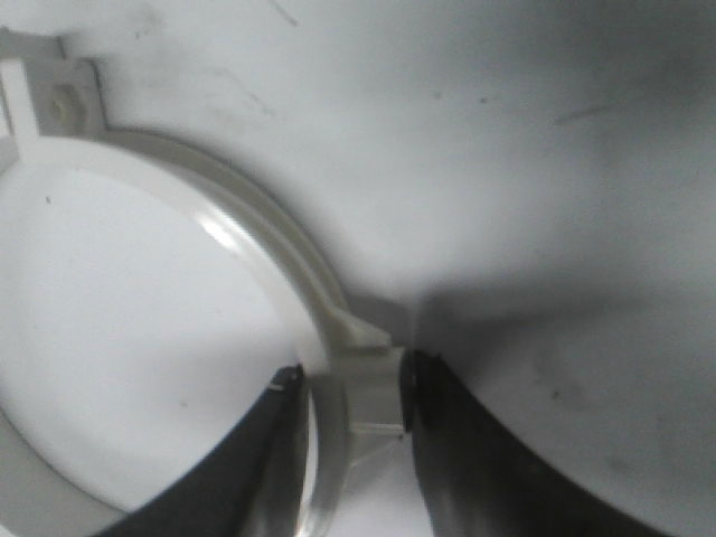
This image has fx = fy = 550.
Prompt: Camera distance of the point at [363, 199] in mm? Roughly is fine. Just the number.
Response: 119

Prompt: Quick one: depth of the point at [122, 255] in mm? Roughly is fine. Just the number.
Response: 138

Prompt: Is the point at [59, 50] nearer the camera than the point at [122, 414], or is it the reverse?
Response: point at [59, 50]

